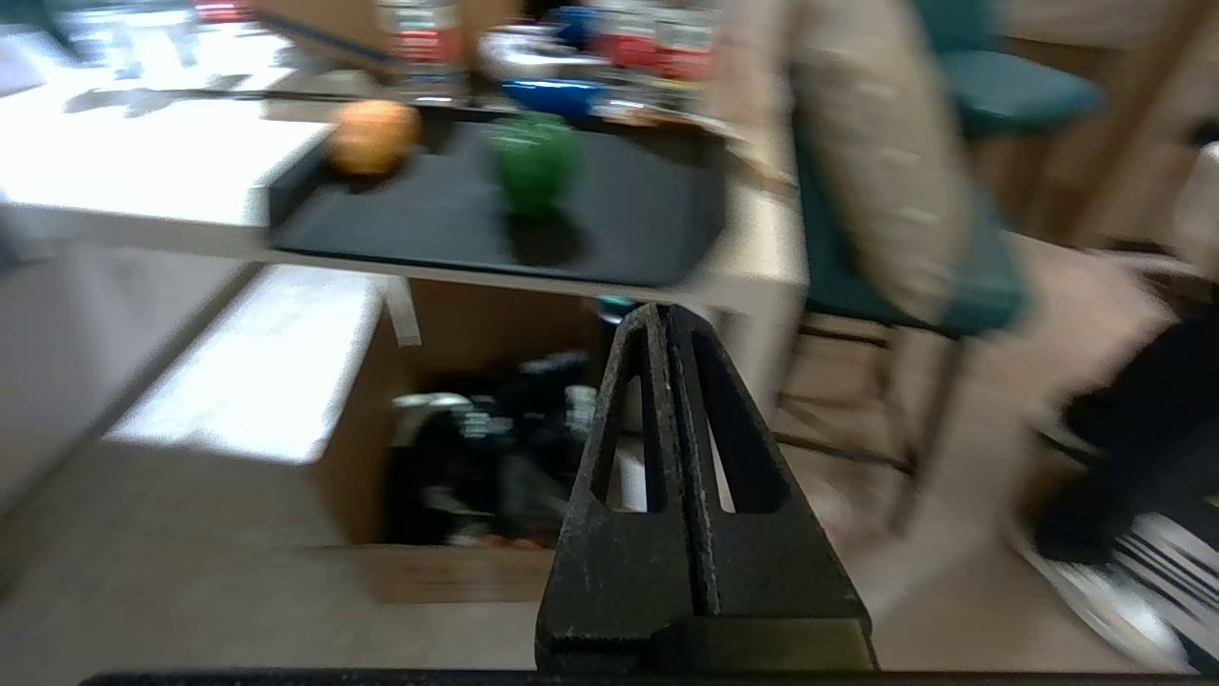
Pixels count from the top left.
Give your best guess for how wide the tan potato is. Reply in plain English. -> Around 8.7cm across.
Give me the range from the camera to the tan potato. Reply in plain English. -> The depth is 59.7cm.
